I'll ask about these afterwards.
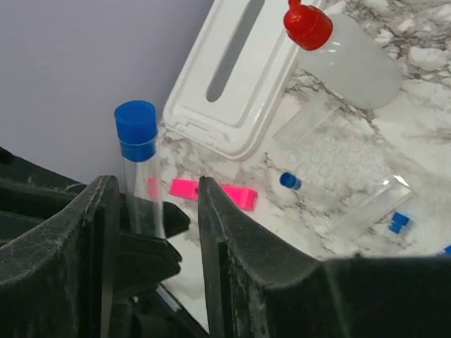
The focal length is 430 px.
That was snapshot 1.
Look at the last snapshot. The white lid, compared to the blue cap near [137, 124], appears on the right side in the image.
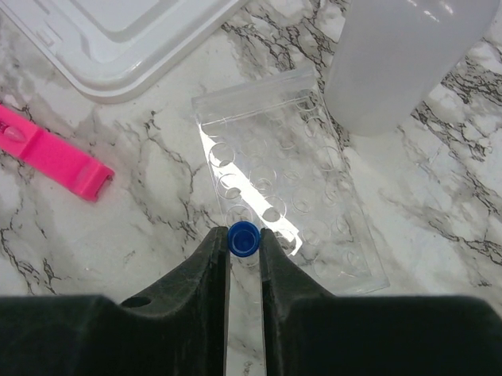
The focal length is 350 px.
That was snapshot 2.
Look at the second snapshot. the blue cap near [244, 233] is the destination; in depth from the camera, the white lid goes closer
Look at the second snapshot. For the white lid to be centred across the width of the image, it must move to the right.
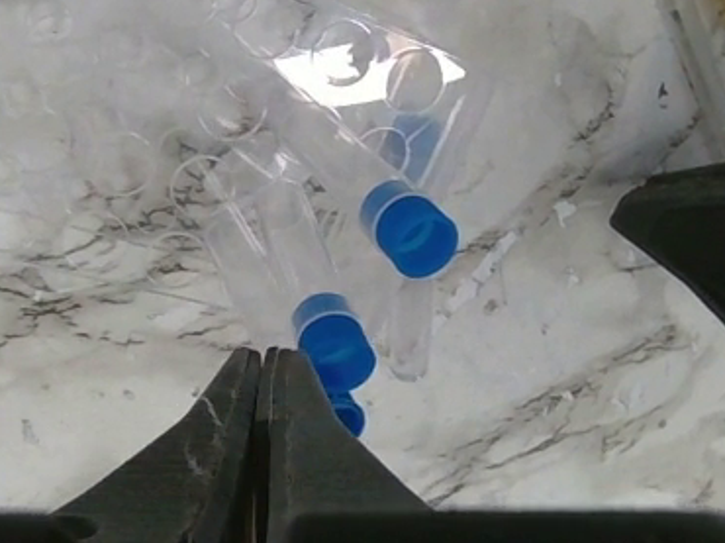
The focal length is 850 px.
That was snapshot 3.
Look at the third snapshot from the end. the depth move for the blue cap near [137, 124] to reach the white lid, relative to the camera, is farther
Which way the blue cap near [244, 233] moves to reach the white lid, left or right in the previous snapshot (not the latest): left.
